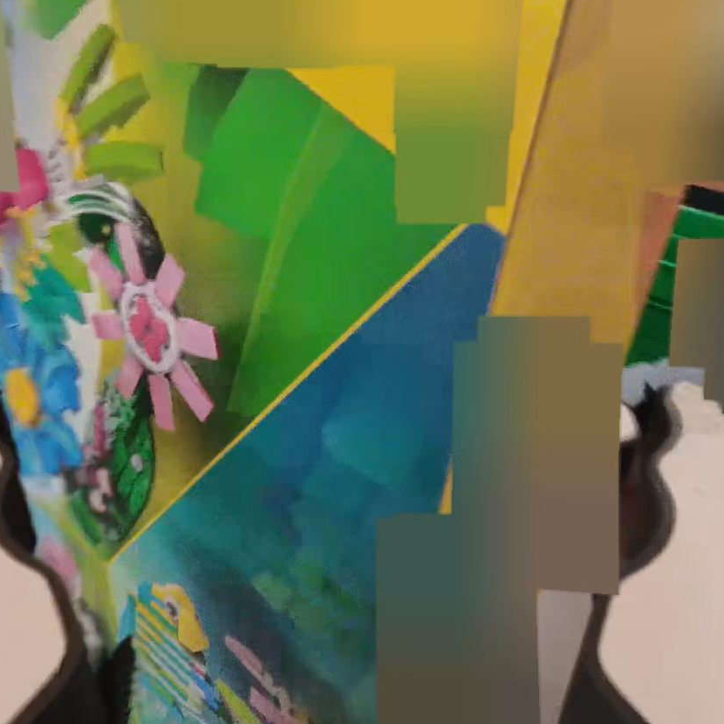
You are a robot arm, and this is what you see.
Operator: Which is closer to the camera if you compare the point at (x=365, y=100) and the point at (x=194, y=373)? Reply in plain English.
Robot: The point at (x=365, y=100), it seems.
Operator: Camera distance of the point at (x=154, y=636) in cm? Reply in plain English.
Robot: The point at (x=154, y=636) sits about 15.9 centimeters away.
Operator: Distance of the point at (x=567, y=182) from the lens in cm? Reply in plain English.
Robot: Roughly 9.1 centimeters from the viewpoint.
Operator: How far is the point at (x=256, y=174) from the point at (x=164, y=181) in cm? Reply in plain English.
Robot: My estimate is 2.4 centimeters.
Operator: From the camera, how far is the point at (x=256, y=174) in cm? Reply in plain English.
Robot: Roughly 10.8 centimeters from the viewpoint.
